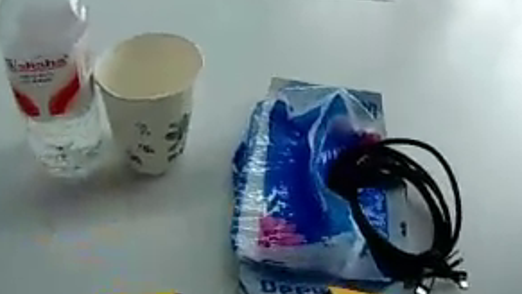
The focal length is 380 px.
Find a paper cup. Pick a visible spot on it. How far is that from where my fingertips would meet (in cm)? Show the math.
Where the fingertips would meet: at (245, 273), depth ≈ 12.4 cm
Paper cup: at (144, 77), depth ≈ 25.5 cm
Forward = object depth − fingertip depth = 25.5 − 12.4 = 13.1 cm
Right of the fingertips ≈ -7.3 cm
Down from the fingertips ≈ -8.5 cm
Straight-line distance = √(forward² + right² + down²) = √(13.1² + (-7.3)² + (-8.5)²) = 17.2 cm
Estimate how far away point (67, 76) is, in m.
0.190
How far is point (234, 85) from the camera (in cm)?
35.5
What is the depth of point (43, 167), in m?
0.251
